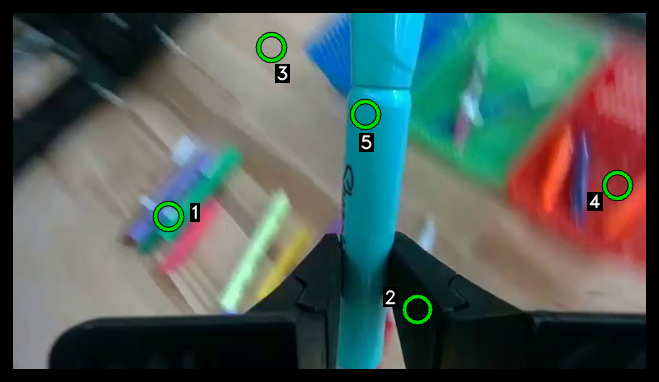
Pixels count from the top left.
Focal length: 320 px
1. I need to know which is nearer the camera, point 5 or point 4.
Of point 5 and point 4, the one in front from the camera's view is point 5.
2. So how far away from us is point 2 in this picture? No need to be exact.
Seen from the camera, point 2 lies at a depth of 7 centimetres.
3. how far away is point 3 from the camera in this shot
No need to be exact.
The distance between the lens and point 3 is 41 centimetres.
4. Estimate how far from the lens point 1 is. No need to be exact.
The estimated depth of point 1 from the camera is 35 centimetres.
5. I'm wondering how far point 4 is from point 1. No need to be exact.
Straight-line distance, point 1 to point 4: 44 centimetres.
